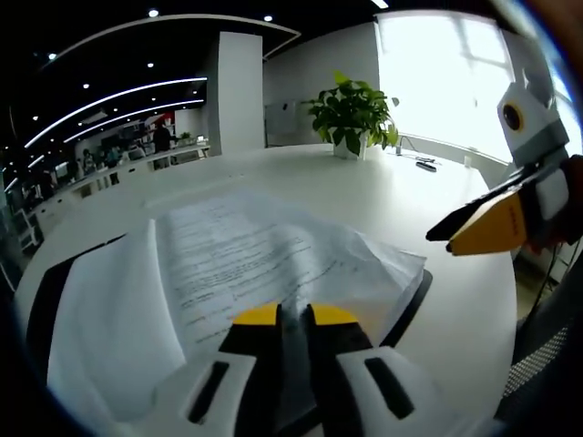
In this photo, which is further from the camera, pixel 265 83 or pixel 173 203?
pixel 265 83

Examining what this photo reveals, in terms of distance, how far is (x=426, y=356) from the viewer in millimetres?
78

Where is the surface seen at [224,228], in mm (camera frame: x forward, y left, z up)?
(218, 82, -11)

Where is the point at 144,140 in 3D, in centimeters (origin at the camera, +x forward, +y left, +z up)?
(329.2, 360.2, 188.3)

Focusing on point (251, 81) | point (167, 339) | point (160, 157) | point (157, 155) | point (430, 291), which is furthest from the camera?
point (251, 81)

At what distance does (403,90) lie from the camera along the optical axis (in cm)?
161.9

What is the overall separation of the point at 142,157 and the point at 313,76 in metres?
3.22

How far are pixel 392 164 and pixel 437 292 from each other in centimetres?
65.9

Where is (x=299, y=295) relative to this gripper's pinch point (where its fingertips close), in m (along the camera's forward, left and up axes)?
(0.012, 0.000, 0.004)

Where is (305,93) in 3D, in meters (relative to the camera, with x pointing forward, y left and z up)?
(2.690, -0.196, 2.079)

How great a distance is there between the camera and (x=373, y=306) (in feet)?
0.37

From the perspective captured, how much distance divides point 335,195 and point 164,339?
1.064 feet

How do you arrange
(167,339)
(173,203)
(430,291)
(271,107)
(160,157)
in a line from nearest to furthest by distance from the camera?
(167,339), (430,291), (173,203), (160,157), (271,107)

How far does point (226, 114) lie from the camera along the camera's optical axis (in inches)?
90.24

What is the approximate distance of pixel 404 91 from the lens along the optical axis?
1615mm

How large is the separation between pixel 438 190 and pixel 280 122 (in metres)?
3.21

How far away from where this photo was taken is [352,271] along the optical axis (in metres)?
0.15

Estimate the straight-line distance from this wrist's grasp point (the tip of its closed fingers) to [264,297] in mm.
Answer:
27

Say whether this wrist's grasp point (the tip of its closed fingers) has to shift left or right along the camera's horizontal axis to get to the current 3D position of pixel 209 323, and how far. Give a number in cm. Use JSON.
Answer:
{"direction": "left", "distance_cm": 5.9}

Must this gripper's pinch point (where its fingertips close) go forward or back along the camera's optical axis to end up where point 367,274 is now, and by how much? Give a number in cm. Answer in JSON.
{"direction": "forward", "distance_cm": 2.5}

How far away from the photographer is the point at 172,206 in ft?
1.04

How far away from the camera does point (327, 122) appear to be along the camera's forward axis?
2.194 feet

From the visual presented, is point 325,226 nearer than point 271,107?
Yes

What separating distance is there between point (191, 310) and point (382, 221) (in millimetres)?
246

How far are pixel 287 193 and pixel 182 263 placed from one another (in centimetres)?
23.5

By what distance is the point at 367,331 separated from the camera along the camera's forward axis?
98 mm

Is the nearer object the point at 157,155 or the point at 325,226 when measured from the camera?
the point at 325,226
